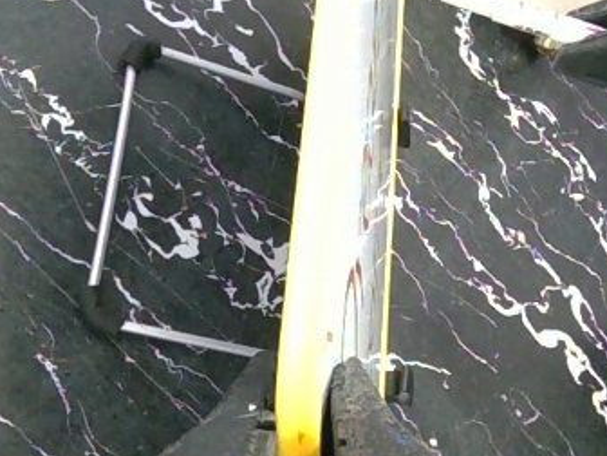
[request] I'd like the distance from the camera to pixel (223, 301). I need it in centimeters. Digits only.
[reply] 37.9
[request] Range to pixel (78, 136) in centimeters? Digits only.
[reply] 36.9
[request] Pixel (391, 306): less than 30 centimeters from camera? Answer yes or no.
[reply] No.
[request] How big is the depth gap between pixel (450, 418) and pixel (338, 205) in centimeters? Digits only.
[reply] 30.8
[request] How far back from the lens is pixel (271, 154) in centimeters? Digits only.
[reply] 43.0
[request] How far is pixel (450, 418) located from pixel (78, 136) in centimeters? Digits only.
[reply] 24.7
